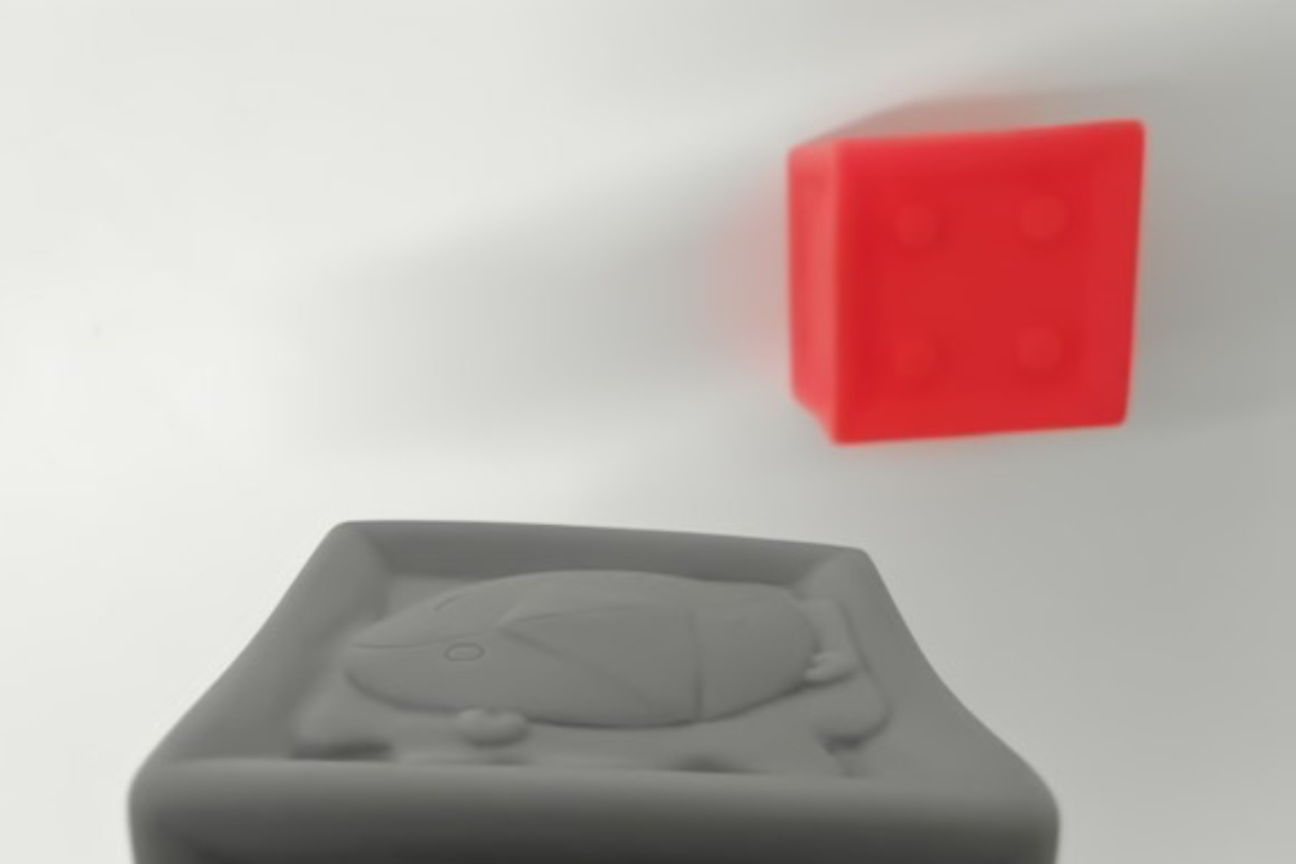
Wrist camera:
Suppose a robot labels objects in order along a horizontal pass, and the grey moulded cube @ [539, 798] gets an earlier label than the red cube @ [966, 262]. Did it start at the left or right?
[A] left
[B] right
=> A
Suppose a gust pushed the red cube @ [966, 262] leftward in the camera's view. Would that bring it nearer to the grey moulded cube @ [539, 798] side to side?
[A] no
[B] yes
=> B
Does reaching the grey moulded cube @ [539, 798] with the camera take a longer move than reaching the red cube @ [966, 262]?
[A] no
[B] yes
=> A
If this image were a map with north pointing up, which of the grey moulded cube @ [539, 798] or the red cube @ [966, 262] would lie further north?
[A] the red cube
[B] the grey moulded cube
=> A
